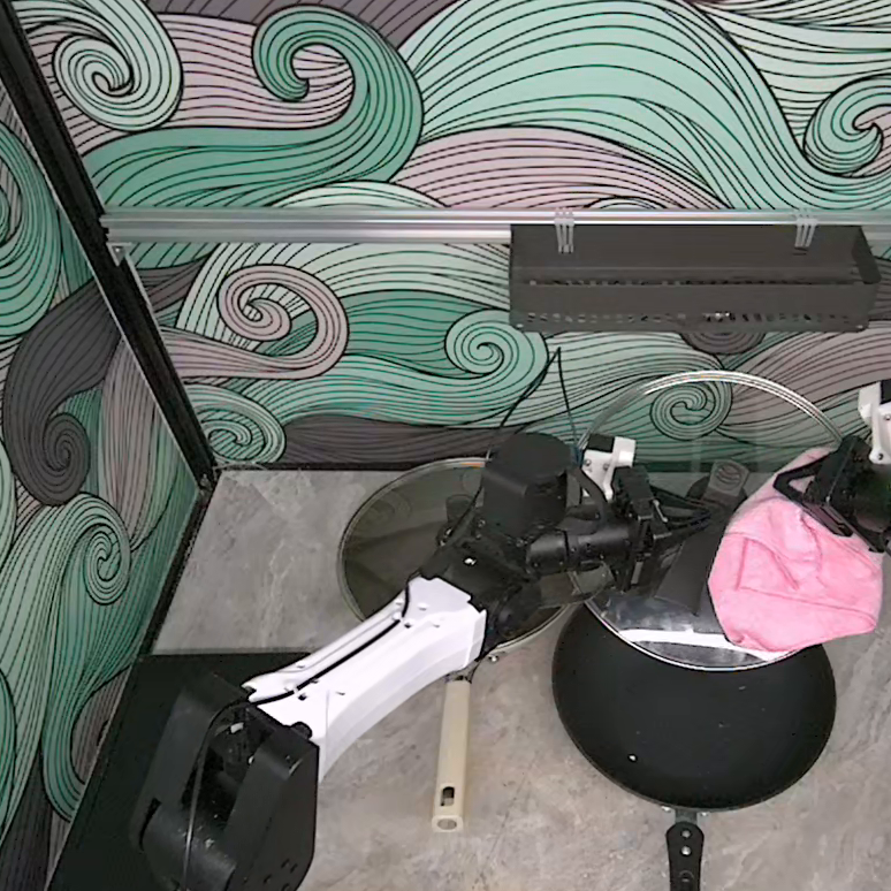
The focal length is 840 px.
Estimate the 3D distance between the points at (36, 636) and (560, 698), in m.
0.563
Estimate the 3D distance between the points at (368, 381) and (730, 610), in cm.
66.2
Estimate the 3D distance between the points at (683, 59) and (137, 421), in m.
0.798
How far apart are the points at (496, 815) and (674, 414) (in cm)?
61.7
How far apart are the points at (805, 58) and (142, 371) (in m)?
0.883
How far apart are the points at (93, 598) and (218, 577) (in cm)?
15.6
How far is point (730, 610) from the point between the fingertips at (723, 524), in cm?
8.3
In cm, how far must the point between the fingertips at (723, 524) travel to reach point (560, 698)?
28.1
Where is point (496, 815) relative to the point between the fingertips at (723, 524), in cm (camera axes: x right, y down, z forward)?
-21.6, 31.2, 15.0
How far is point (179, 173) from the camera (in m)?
0.938
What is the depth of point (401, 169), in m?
0.942
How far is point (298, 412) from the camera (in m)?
1.191
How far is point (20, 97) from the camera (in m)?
0.847
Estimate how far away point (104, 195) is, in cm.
95.6
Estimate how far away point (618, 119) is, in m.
0.892
